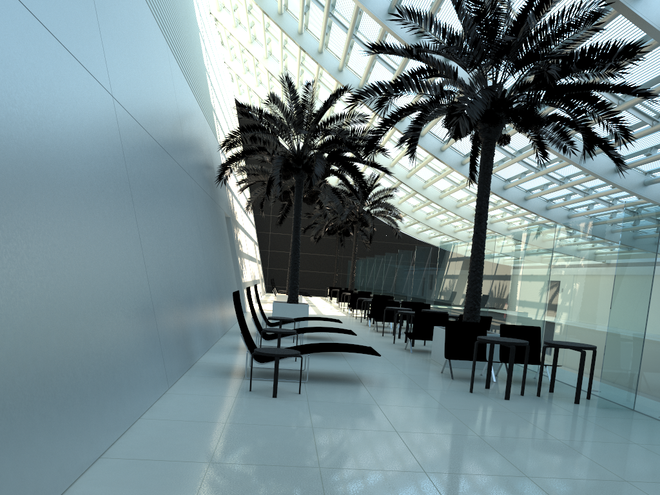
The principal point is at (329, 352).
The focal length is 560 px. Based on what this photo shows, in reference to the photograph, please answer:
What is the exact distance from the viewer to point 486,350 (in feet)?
33.0

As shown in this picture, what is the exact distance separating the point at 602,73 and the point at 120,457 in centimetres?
1048

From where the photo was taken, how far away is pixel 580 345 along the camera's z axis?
7707mm

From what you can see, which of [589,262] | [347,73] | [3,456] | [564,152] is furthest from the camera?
[347,73]

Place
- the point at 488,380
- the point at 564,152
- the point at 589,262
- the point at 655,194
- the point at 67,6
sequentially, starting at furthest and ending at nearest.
1. the point at 655,194
2. the point at 564,152
3. the point at 589,262
4. the point at 488,380
5. the point at 67,6

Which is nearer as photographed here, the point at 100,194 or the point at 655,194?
the point at 100,194

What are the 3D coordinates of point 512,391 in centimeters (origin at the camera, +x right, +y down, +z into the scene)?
(263, 57, 811)

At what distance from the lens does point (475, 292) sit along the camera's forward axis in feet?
34.0

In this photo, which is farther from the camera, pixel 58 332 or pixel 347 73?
pixel 347 73

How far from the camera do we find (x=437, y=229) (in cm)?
3394

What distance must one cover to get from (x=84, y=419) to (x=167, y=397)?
7.32ft

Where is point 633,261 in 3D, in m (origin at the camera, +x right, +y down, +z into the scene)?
(3.85, -1.15, 7.11)

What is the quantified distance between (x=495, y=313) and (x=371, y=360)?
3.78 meters

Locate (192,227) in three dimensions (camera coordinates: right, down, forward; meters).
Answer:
(-2.53, -2.28, 10.33)

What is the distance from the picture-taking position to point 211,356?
367 inches

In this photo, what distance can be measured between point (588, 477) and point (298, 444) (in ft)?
7.79

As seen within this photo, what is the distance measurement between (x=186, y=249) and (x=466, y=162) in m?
15.0

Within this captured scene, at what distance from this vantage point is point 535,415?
6.65m

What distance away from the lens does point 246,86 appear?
34.0 meters

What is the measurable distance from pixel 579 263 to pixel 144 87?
7.08 m

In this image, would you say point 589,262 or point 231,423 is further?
point 589,262

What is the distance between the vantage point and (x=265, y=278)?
131ft

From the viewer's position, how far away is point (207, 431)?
5003 millimetres
